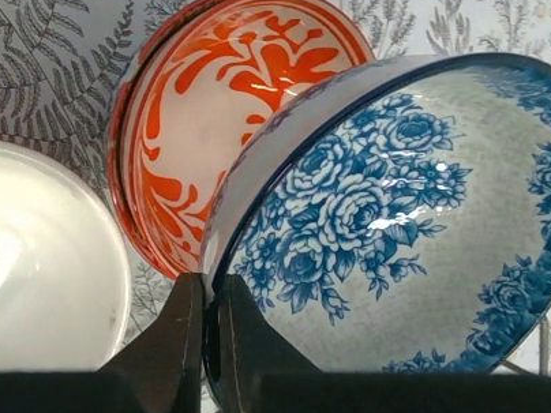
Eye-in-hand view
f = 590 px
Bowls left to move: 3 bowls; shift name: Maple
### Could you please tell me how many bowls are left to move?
There are 3 bowls left to move.

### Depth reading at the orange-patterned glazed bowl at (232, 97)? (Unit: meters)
About 0.247 m.

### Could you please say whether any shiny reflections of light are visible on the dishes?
Yes, small bright reflections are visible on the glossy dishes.

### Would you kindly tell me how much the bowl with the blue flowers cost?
Can't tell from the photo.

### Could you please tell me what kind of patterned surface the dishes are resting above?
The dishes are above a pale surface printed with dark, fern-like plants.

